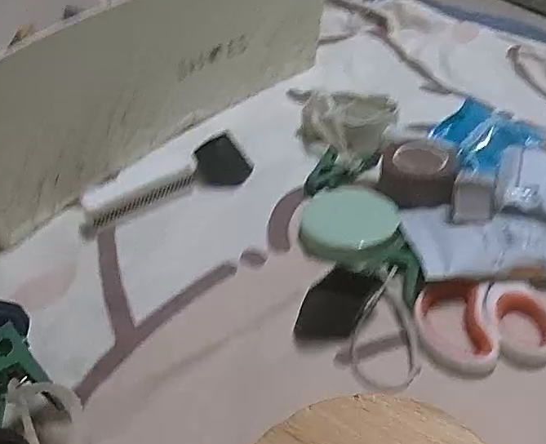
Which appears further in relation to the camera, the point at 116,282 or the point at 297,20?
the point at 297,20

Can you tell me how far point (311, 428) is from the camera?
0.095 meters

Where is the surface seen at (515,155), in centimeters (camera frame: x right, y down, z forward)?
(13.0, -4.3, 25.8)

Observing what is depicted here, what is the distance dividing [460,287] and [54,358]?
178mm

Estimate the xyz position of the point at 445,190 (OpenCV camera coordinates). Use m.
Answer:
(0.080, -0.017, 0.233)

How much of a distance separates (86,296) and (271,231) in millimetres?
94

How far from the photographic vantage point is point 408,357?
182mm

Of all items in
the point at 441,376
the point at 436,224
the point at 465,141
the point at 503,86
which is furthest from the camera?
the point at 503,86

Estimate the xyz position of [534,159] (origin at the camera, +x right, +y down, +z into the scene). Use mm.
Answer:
(139, -41, 252)

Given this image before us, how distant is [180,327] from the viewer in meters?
0.214

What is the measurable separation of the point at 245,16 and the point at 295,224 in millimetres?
157

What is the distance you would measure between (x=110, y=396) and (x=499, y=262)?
0.558ft

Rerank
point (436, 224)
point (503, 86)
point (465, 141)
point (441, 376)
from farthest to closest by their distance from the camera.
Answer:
point (503, 86) → point (465, 141) → point (436, 224) → point (441, 376)

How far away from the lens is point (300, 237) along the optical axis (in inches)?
9.37

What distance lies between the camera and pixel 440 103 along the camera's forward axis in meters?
0.337

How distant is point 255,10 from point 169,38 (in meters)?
0.070

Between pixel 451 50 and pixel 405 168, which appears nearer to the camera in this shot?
pixel 405 168

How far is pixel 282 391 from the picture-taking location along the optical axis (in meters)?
0.181

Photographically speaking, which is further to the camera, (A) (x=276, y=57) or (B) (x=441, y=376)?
(A) (x=276, y=57)

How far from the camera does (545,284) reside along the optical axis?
199 mm

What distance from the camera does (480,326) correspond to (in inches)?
7.11

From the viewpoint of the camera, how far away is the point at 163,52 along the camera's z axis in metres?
0.281

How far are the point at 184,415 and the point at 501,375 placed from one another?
122 millimetres
